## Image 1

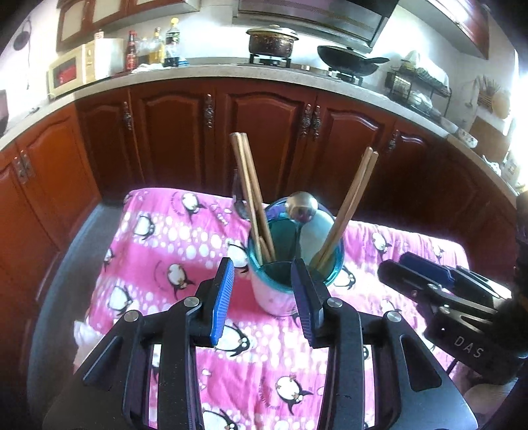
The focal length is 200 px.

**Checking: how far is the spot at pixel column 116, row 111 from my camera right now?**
67.2 centimetres

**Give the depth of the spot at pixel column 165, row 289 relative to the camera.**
28.6 centimetres

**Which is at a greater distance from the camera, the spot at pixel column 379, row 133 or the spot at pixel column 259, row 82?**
the spot at pixel column 379, row 133

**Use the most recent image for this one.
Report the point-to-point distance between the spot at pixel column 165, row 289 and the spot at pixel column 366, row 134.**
93.6 centimetres

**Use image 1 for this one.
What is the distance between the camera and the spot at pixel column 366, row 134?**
77.7 centimetres

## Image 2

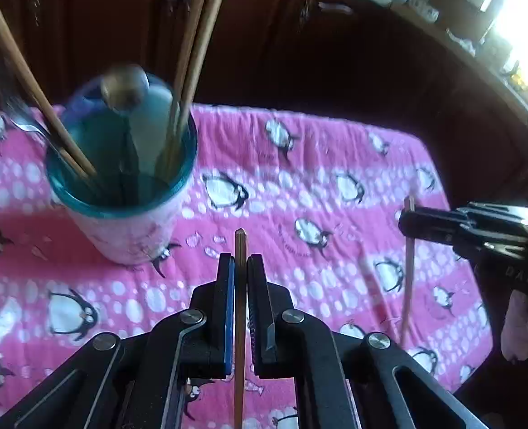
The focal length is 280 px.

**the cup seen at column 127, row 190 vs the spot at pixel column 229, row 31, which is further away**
the spot at pixel column 229, row 31

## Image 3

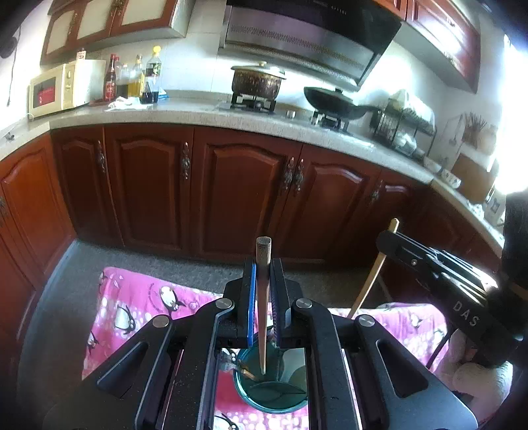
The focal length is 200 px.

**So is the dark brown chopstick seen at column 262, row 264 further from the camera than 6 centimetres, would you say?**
yes

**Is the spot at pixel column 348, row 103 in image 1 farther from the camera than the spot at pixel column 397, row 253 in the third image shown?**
yes

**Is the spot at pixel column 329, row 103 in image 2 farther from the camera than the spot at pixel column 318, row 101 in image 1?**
yes

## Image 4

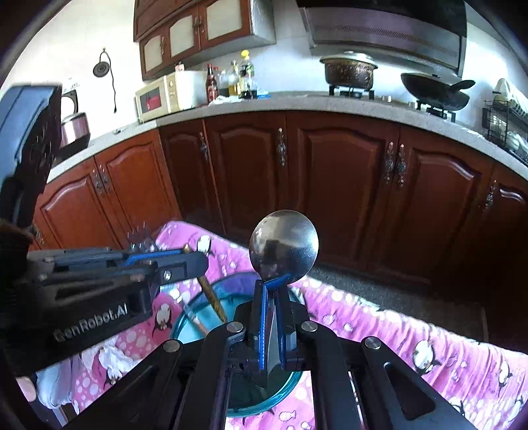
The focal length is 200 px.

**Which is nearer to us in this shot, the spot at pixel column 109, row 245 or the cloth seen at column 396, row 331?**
the cloth seen at column 396, row 331

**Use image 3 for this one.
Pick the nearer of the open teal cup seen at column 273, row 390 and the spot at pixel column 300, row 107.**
the open teal cup seen at column 273, row 390

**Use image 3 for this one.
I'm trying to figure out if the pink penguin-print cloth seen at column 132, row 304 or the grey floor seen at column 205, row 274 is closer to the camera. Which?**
the pink penguin-print cloth

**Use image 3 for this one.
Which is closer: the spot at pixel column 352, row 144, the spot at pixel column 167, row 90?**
the spot at pixel column 352, row 144

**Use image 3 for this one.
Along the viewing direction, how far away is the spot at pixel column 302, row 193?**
84.0 centimetres

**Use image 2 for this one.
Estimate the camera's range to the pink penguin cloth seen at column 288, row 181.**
37.7 centimetres

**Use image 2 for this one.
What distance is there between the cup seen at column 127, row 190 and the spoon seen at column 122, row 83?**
9.5 centimetres

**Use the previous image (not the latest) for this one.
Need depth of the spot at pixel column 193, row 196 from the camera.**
80.9 centimetres

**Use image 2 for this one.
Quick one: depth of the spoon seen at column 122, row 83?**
19.0 centimetres

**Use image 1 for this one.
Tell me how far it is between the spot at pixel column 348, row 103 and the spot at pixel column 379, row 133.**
21.1 centimetres

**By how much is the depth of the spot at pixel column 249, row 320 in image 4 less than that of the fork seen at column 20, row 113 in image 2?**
3.5 centimetres

